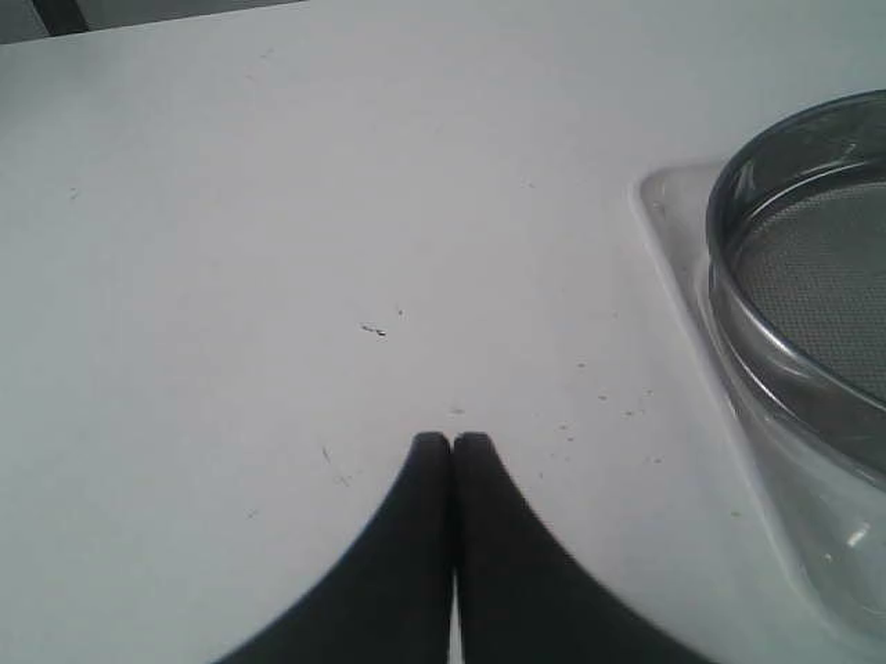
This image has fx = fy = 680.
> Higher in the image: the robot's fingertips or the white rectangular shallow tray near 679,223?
The white rectangular shallow tray near 679,223.
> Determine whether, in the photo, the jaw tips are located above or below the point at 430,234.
Below.
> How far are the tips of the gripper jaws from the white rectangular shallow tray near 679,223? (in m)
Around 0.267 m.
